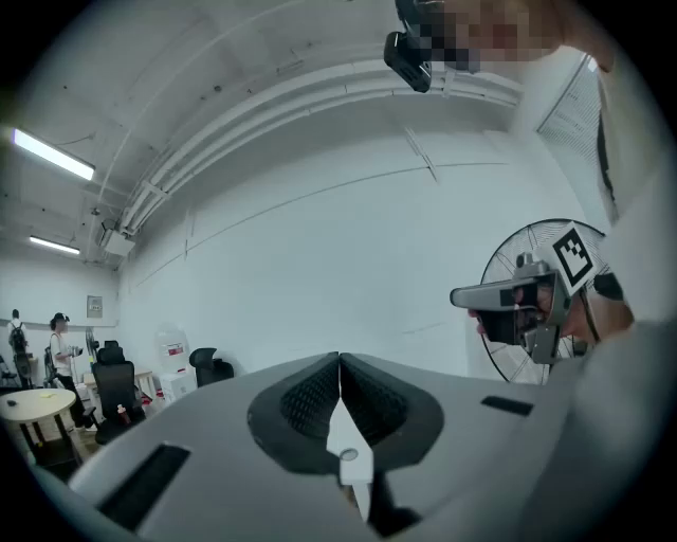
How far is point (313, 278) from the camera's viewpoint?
1.026 m

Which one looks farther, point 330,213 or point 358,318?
point 330,213

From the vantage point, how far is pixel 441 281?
0.857 m

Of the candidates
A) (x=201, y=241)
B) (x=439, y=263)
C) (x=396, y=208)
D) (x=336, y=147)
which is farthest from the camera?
(x=201, y=241)

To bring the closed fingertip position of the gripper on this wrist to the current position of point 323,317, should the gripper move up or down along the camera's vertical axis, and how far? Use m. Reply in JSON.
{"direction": "down", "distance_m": 0.231}

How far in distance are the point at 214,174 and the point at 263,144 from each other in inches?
30.13

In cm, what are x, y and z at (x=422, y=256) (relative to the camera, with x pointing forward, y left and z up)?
(90.4, -51.1, 9.2)

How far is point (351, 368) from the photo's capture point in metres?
0.091

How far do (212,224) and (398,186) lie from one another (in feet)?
5.698

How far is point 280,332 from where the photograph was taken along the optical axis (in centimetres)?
101.7

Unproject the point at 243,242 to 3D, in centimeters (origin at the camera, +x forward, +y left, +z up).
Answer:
(120.1, 78.6, 24.0)

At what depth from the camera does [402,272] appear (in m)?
0.917

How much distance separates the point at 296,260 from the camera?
1071 mm

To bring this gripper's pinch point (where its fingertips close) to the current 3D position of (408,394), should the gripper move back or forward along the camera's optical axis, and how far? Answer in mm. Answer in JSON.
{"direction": "back", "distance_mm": 56}

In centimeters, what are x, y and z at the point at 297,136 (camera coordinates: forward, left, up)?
(129.2, 41.0, 136.6)

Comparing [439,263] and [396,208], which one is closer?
[439,263]

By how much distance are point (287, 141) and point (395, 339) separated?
1.966m

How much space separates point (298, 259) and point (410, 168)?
3.477 feet

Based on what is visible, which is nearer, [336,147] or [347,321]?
[347,321]

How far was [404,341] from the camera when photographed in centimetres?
84.9

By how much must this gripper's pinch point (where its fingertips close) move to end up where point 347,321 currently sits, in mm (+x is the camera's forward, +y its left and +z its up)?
(830, -45, -247)

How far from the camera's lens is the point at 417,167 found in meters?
0.993

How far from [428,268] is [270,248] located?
3.592 feet

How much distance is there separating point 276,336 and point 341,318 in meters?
0.478

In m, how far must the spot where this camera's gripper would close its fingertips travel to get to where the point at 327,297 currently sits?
0.888

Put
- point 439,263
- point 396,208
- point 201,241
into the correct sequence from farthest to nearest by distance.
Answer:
point 201,241 → point 396,208 → point 439,263

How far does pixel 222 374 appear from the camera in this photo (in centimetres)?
92.8
